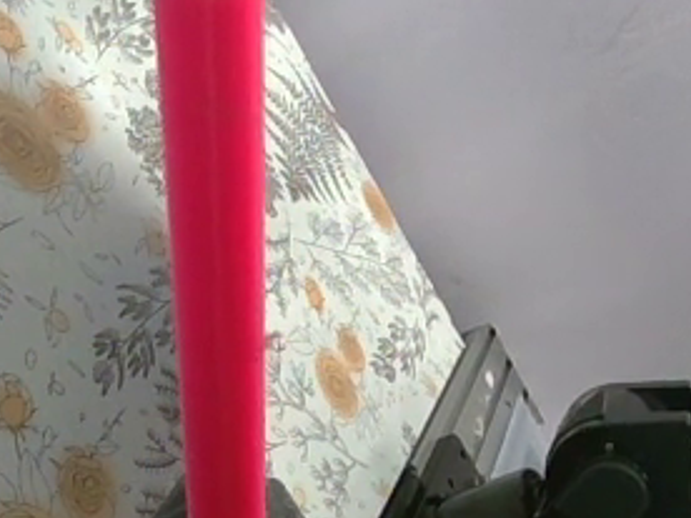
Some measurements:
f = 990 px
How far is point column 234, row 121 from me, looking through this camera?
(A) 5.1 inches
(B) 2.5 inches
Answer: B
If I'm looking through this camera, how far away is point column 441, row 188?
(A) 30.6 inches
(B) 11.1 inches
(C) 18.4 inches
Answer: A
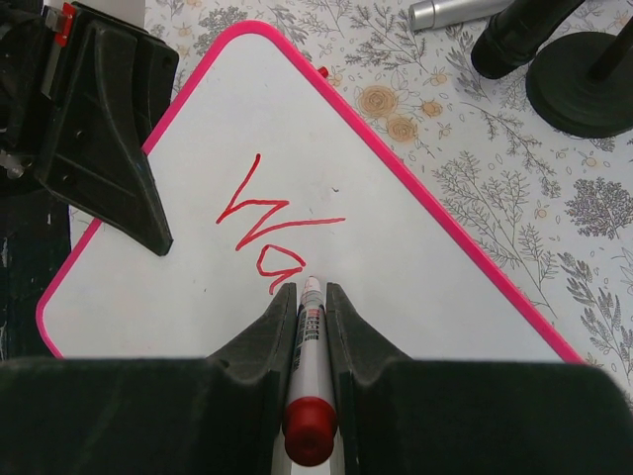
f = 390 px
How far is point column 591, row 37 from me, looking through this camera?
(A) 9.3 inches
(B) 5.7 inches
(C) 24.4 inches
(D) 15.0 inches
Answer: D
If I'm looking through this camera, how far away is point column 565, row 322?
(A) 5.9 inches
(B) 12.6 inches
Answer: B
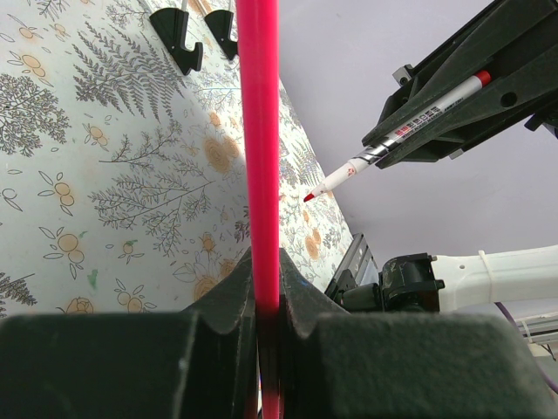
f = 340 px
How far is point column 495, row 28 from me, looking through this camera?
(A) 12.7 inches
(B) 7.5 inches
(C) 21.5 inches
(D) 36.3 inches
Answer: B
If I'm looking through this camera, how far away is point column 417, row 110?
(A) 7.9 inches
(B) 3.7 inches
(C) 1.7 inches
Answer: A
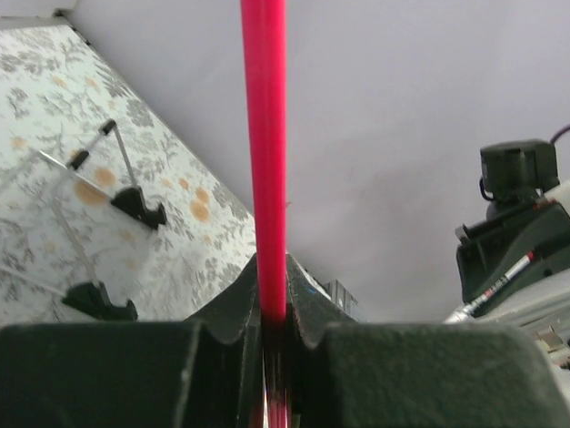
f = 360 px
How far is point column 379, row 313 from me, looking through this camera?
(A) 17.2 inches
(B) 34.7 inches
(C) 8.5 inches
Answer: B
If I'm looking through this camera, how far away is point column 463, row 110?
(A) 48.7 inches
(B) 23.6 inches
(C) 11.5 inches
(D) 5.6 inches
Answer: B
